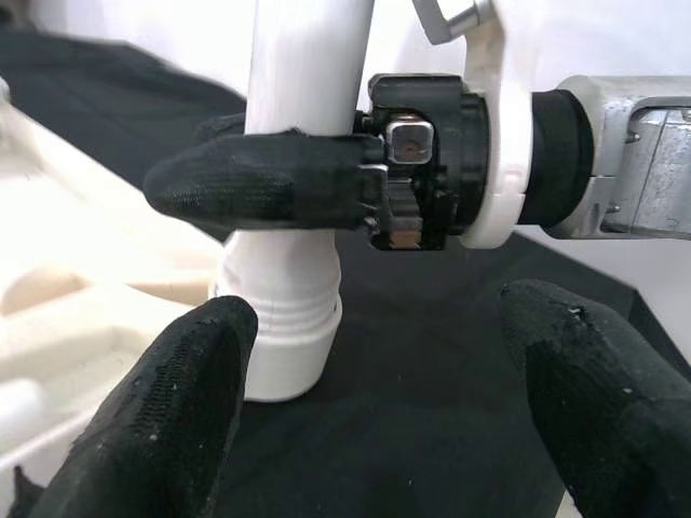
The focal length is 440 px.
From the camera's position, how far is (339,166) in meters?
0.12

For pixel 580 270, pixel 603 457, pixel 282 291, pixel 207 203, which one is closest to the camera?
pixel 603 457

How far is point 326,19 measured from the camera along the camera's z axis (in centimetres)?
11.7

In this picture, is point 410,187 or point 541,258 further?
point 541,258

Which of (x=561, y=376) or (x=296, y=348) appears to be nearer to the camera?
(x=561, y=376)

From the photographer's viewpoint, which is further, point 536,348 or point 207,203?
point 207,203

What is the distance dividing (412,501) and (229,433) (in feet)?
0.41

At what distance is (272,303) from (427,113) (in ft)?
0.29

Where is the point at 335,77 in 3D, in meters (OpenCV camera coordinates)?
(-0.004, -0.051, 0.123)

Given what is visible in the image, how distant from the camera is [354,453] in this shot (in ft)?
0.62

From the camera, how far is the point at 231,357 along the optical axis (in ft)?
0.27

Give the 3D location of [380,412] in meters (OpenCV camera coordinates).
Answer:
(0.014, 0.072, 0.208)

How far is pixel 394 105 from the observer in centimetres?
12.2

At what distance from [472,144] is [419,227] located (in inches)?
1.09

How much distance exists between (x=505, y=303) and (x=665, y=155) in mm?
76

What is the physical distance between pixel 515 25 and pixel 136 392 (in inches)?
4.71

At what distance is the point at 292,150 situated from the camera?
0.382 ft

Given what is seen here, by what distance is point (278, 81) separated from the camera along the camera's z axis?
12.2 cm

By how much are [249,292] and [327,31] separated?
9.2 cm

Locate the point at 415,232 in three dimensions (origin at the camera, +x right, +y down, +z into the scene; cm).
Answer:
(1.9, -0.8, 13.1)

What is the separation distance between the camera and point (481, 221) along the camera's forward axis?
132 mm

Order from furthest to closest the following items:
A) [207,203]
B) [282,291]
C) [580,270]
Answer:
[580,270] > [282,291] > [207,203]

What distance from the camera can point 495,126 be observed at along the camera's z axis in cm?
12.2
